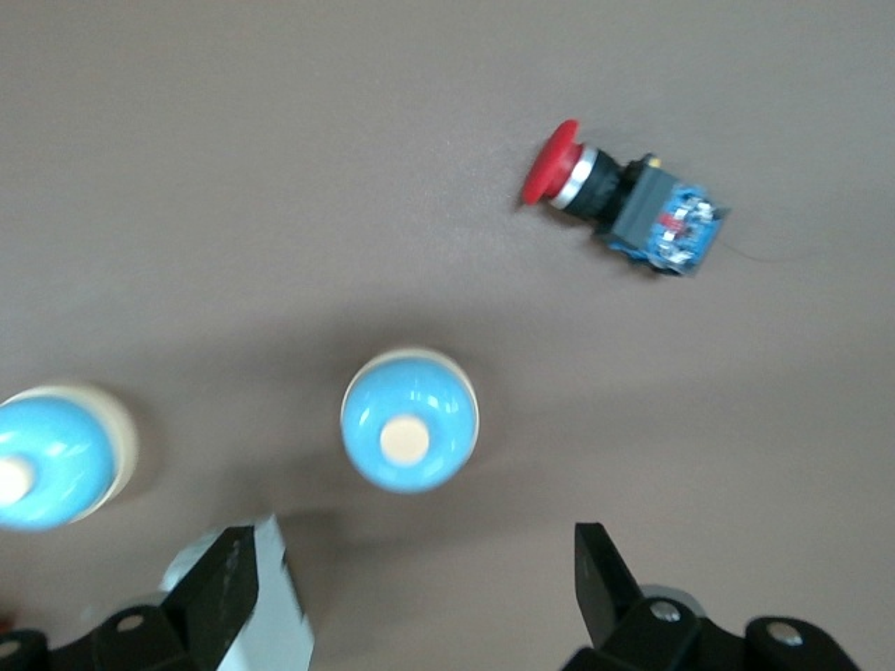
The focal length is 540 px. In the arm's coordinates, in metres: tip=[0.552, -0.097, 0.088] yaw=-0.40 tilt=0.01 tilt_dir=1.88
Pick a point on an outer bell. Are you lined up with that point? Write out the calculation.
Outer bell: pixel (409, 420)
Going straight down, the gripper lands at: (424, 468)
Offset right in the image ≈ -0.005 m
Offset up in the image ≈ 0.021 m
Image right, in the arm's axes = (cos(yaw), sin(yaw)) = (cos(-0.40), sin(-0.40)) = (0.921, -0.389)
Image up, in the arm's axes = (-sin(yaw), cos(yaw)) = (0.389, 0.921)
Move = offset right × image right + offset up × image up = -0.005 × (0.921, -0.389) + 0.021 × (0.389, 0.921) = (0.004, 0.021) m
New position = tip + move = (0.552, -0.097) + (0.004, 0.021) = (0.556, -0.076) m
Length of the move = √(0.004² + 0.021²) = 0.021 m
Lined up (within 0.02 m)? 0.021 ≥ 0.02, so no
